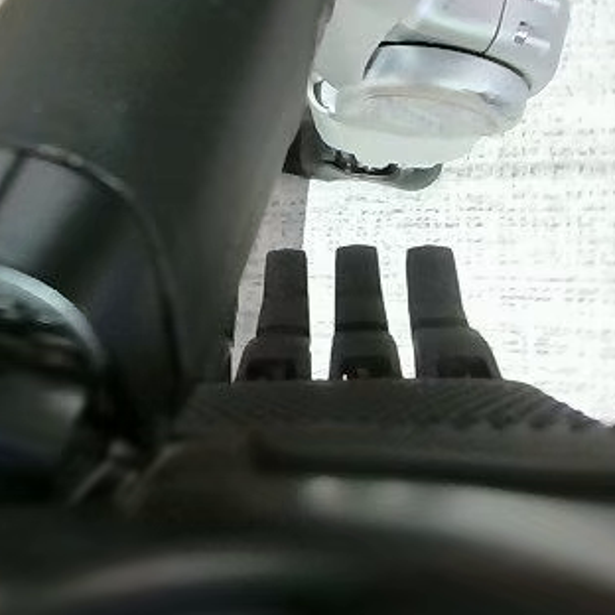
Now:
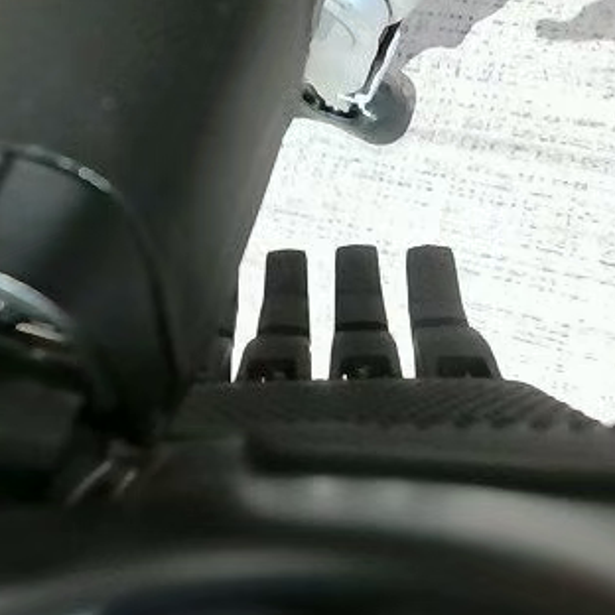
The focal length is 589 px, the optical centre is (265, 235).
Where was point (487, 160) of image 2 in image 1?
[531, 185]
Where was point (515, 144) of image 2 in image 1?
[555, 164]
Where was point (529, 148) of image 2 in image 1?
[570, 165]
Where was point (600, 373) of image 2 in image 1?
out of view
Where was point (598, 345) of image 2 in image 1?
out of view
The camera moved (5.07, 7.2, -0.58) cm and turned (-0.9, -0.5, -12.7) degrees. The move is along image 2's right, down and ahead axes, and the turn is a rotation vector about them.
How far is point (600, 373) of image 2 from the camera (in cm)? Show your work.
Same point in image 1: out of view, so can't triangulate
Estimated depth ≈ 53.8 cm
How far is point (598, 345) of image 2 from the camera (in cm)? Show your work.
Same point in image 1: out of view, so can't triangulate
Estimated depth ≈ 53.9 cm
